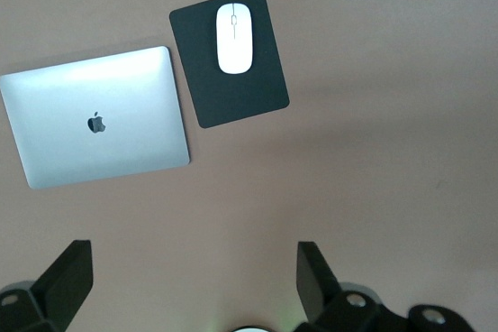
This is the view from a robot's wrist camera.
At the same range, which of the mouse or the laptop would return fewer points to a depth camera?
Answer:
the mouse
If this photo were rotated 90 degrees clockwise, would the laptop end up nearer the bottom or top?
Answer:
top
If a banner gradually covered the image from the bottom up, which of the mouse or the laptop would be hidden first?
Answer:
the laptop
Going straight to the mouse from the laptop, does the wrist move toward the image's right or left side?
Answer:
right
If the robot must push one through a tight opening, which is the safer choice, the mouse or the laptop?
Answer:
the mouse
